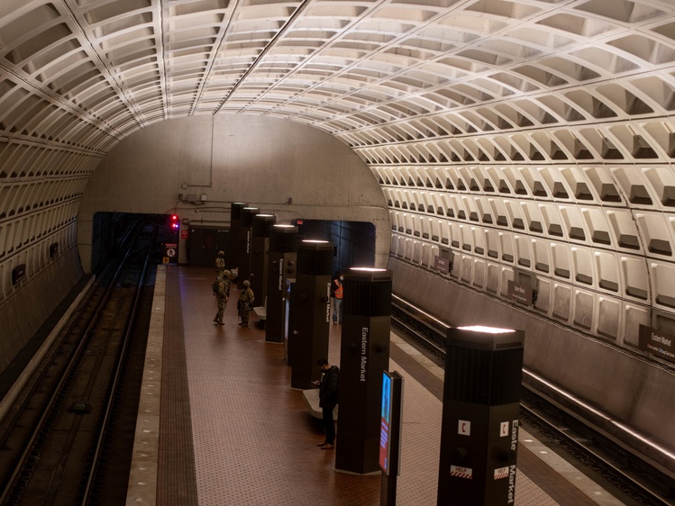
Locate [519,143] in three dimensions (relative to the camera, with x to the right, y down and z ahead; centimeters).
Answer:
(445, -268, 2065)

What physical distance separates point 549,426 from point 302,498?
876 centimetres

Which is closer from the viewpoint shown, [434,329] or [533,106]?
[533,106]

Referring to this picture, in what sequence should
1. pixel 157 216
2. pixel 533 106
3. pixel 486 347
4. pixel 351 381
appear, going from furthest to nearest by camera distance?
pixel 157 216, pixel 533 106, pixel 351 381, pixel 486 347

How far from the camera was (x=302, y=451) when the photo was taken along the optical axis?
13.1 metres

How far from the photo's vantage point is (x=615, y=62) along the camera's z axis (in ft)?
43.1

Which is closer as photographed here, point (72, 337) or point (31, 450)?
point (31, 450)

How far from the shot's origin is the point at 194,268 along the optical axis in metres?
37.8

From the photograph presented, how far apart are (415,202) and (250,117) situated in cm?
885

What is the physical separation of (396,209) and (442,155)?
35.7 ft

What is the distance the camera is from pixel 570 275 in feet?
67.6

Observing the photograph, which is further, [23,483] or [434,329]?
[434,329]

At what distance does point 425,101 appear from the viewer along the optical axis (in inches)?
883

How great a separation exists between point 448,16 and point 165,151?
2603 centimetres

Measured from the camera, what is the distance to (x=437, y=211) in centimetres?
3098

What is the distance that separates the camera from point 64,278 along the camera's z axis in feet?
107

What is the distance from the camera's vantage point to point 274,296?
67.8ft

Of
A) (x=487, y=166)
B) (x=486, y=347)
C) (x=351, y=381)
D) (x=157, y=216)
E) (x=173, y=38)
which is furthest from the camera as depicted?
(x=157, y=216)

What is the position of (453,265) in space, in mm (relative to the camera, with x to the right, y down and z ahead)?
(4124, 431, 29988)

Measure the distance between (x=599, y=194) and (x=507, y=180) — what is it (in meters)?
4.92

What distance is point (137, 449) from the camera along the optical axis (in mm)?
12527

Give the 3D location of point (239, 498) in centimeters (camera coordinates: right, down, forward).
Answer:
(-128, 320, 1108)

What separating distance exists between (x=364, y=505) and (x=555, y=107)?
9.48 m
